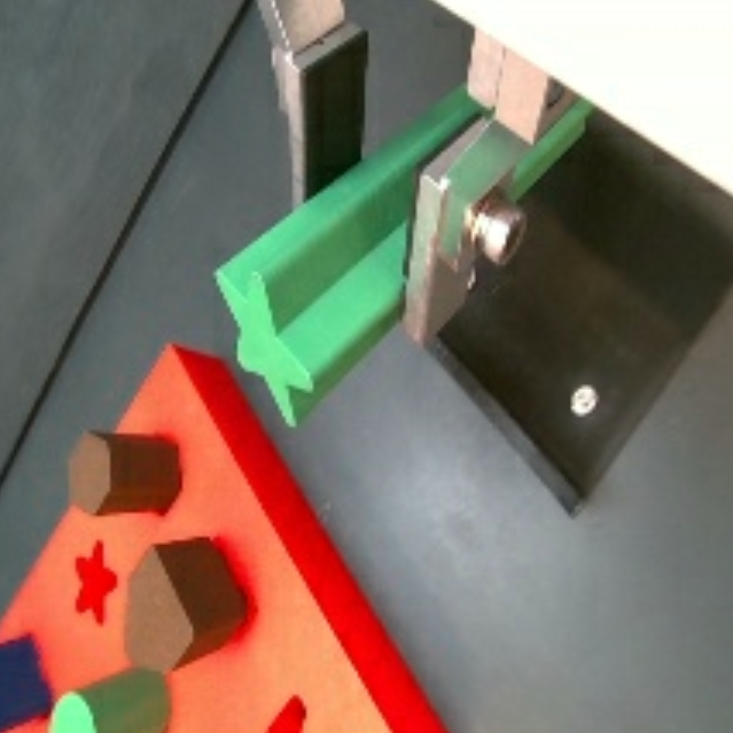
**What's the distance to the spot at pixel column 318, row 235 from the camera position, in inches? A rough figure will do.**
5 in.

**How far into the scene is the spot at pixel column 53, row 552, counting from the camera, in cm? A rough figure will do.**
Estimated at 34 cm.

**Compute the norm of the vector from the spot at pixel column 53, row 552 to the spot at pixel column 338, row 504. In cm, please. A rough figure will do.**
I get 19 cm.

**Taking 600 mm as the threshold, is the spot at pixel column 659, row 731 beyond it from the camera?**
no

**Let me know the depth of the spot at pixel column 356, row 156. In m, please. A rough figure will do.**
The depth is 0.16 m.

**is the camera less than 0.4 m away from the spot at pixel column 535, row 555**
yes

